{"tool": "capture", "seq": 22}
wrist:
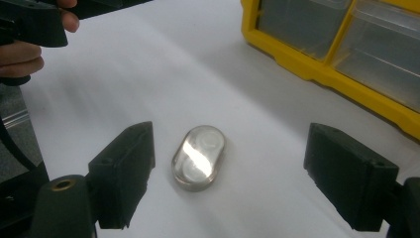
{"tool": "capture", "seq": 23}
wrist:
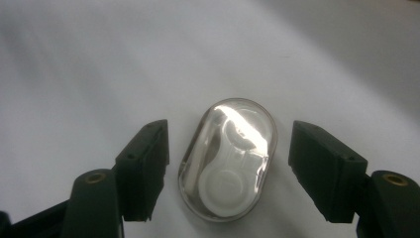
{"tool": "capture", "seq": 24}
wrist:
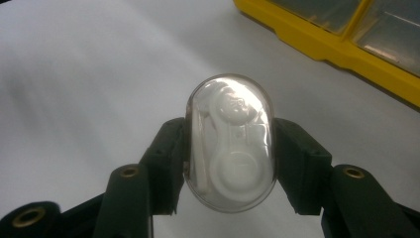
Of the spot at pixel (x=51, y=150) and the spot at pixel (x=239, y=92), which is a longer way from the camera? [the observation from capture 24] the spot at pixel (x=51, y=150)
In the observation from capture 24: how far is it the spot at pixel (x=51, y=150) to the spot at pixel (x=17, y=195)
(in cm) approximately 4.0 cm
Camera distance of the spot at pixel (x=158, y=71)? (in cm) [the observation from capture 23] approximately 14.7 cm
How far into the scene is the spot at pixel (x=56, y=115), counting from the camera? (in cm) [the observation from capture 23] approximately 13.9 cm
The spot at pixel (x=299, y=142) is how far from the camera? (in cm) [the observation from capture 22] approximately 22.3 cm
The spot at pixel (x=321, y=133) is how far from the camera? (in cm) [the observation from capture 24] approximately 17.8 cm
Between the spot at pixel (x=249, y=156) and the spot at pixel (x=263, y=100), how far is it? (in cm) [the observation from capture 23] approximately 4.5 cm
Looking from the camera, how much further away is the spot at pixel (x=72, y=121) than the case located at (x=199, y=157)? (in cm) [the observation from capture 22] approximately 5.1 cm
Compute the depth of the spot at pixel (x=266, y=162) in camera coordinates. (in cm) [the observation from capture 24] approximately 8.0 cm
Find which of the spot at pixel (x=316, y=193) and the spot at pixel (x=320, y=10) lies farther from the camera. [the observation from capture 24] the spot at pixel (x=320, y=10)
